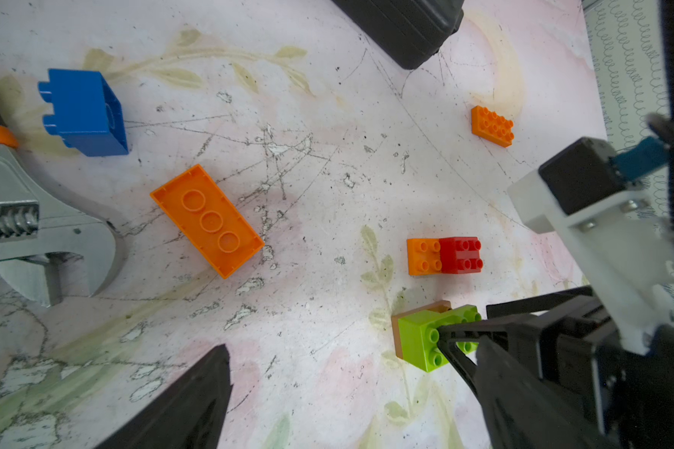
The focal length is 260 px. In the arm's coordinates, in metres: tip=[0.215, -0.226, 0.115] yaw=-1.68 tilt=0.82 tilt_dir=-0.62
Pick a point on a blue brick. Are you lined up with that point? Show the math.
Blue brick: pixel (84, 112)
Going straight down, the gripper lands at: (288, 320)
Error right in the picture ~ -0.114 m
Error up in the picture ~ 0.103 m
Picture right, in the arm's axes = (cos(yaw), sin(yaw)) = (cos(-1.68), sin(-1.68)) = (-0.109, -0.994)
Picture up, in the arm's axes = (-sin(yaw), cos(yaw)) = (0.994, -0.109)
Move = error right * picture right + error up * picture up = -0.114 * (-0.109, -0.994) + 0.103 * (0.994, -0.109) = (0.115, 0.102) m
Target = tip + move = (0.215, -0.226) + (0.115, 0.102) = (0.330, -0.124) m
Length of the move = sqrt(0.115**2 + 0.102**2) = 0.154 m
Lined up (within 0.02 m)? 0.154 >= 0.02, so no
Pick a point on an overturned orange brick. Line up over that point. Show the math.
Overturned orange brick: pixel (208, 220)
Going straight down, the gripper lands at: (288, 320)
Error right in the picture ~ -0.056 m
Error up in the picture ~ 0.061 m
Picture right, in the arm's axes = (cos(yaw), sin(yaw)) = (cos(-1.68), sin(-1.68)) = (-0.109, -0.994)
Picture up, in the arm's axes = (-sin(yaw), cos(yaw)) = (0.994, -0.109)
Move = error right * picture right + error up * picture up = -0.056 * (-0.109, -0.994) + 0.061 * (0.994, -0.109) = (0.067, 0.049) m
Target = tip + move = (0.215, -0.226) + (0.067, 0.049) = (0.282, -0.177) m
Length of the move = sqrt(0.067**2 + 0.049**2) = 0.083 m
Already lined up (within 0.02 m)? 0.083 >= 0.02, so no
